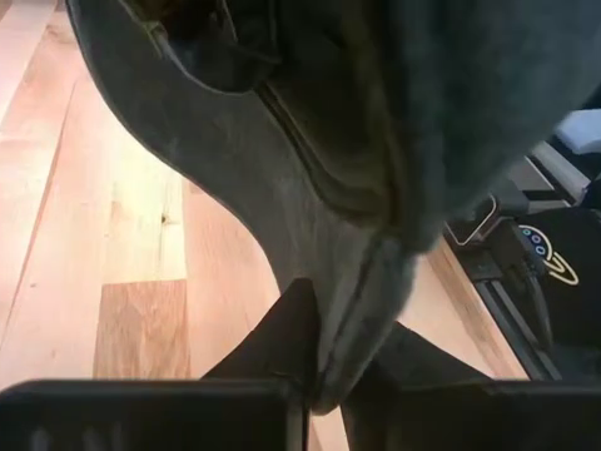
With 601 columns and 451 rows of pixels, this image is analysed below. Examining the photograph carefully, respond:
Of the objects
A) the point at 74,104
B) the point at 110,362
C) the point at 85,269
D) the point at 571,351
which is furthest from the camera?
the point at 571,351

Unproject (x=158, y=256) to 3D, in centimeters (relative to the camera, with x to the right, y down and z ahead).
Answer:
(-8.6, 1.9, 24.3)

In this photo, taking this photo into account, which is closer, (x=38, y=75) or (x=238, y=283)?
(x=238, y=283)

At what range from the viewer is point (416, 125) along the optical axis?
0.173ft

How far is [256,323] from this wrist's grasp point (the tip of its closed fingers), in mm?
123

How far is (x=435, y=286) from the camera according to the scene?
0.267m

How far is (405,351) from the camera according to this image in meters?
0.067

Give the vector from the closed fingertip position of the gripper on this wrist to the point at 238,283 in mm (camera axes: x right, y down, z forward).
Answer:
(-43, 15, 130)

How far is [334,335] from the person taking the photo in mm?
71

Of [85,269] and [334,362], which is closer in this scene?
[334,362]

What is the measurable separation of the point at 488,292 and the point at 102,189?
270 millimetres

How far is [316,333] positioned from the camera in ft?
0.253

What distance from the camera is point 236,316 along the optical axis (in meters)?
0.225

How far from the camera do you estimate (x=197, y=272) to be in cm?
24.0

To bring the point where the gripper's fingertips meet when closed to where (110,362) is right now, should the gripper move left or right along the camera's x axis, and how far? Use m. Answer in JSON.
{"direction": "left", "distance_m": 0.099}

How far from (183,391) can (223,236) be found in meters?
0.233

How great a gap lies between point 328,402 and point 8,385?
7.02 inches

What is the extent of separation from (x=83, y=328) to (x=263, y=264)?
10.6cm

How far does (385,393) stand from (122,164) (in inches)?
11.07

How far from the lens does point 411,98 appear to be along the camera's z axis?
0.052m

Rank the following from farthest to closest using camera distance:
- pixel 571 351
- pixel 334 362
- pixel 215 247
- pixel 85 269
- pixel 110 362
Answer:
pixel 571 351, pixel 215 247, pixel 85 269, pixel 110 362, pixel 334 362

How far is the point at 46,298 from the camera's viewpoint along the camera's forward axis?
0.210 meters

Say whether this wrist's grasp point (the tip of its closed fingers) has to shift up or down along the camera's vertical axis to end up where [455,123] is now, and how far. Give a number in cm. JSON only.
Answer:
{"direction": "up", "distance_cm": 3.3}

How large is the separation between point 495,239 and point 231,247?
0.558 feet

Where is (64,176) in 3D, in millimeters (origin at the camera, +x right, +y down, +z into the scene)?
(-164, -34, 274)

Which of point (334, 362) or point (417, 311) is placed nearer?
point (334, 362)

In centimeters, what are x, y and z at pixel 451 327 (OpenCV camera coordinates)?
(9.1, 6.2, 24.7)
